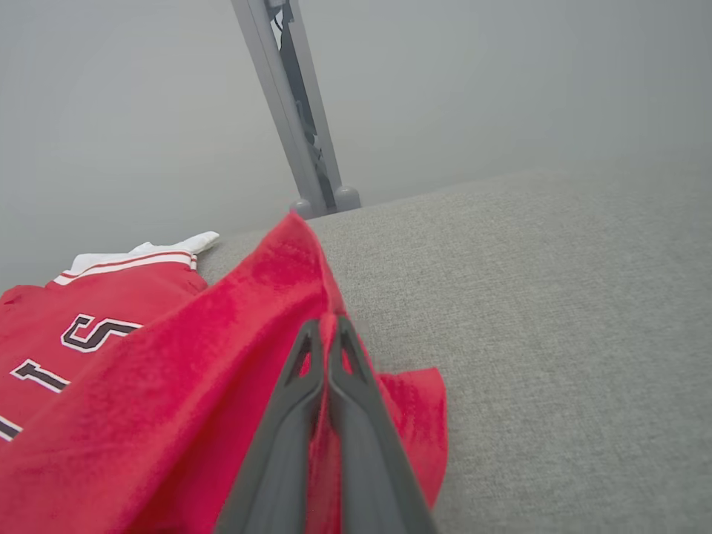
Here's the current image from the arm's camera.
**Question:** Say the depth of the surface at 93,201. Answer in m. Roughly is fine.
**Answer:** That's 0.53 meters.

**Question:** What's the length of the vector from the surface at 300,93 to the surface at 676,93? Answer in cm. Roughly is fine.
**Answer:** roughly 48 centimeters

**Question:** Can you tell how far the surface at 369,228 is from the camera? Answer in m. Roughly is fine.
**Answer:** Estimated at 0.28 meters.

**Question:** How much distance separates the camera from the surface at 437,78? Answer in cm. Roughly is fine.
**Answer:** The surface at 437,78 sits about 48 centimeters away.

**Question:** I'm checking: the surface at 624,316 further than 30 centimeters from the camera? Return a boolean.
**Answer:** False

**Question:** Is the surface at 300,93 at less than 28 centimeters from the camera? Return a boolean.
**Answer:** False

